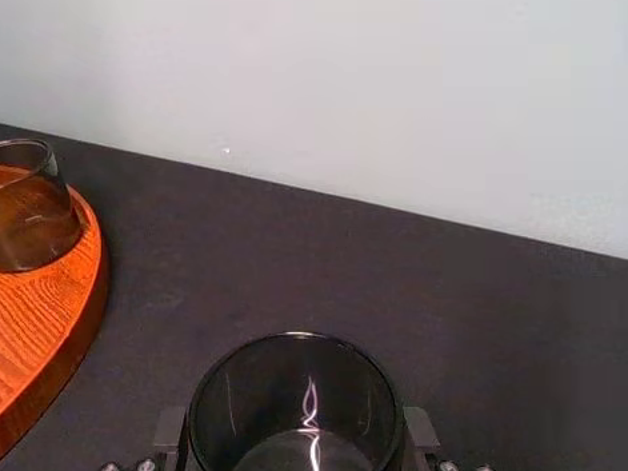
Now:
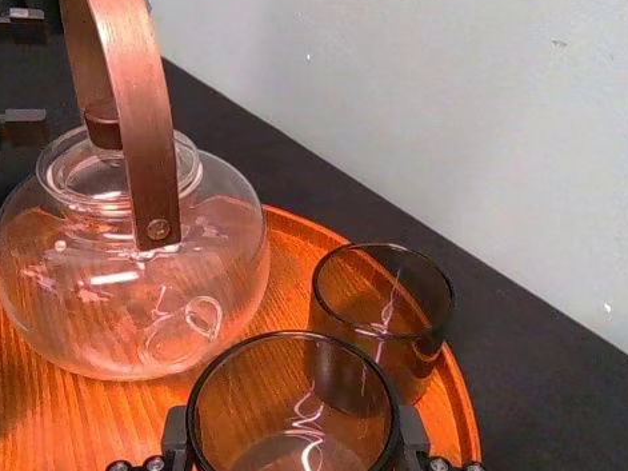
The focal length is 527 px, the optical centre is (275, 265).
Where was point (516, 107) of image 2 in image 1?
[108, 27]
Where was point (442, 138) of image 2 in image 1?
[82, 73]
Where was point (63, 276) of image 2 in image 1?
out of view
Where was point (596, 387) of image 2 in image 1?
[221, 206]
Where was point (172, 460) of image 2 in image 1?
on the gripper
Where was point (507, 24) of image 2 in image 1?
out of view
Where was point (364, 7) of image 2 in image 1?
out of view
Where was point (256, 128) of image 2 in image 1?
out of view
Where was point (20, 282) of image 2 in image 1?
out of view
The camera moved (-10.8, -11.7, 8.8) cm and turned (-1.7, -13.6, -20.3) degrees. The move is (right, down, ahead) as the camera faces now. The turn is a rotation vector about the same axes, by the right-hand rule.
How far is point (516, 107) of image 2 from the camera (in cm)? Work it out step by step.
Same point in image 1: (108, 27)
Lens distortion: small
With the camera's turn undone = (108, 27) rotated by (1.7, 13.6, 20.3) degrees = (327, -6)
Shift in x = 327 - 516 = -189 px
Pixels from centre = 327 - 275 = 52 px
Depth = (focal length · move right - pixels from centre · move ahead) / shift = (527 · (-10.8) - 52 · 8.8) / (-189) = (-5691.6 - 457.6) / (-189) = -6149.2 / (-189) = 32.5 cm
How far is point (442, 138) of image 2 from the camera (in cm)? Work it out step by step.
Same point in image 1: (82, 73)
Lens distortion: small
With the camera's turn undone = (82, 73) rotated by (1.7, 13.6, 20.3) degrees = (288, 31)
Shift in x = 288 - 442 = -154 px
Pixels from centre = 288 - 275 = 13 px
Depth = (focal length · move right - pixels from centre · move ahead) / shift = (527 · (-10.8) - 13 · 8.8) / (-154) = (-5691.6 - 114.4) / (-154) = -5806 / (-154) = 37.7 cm
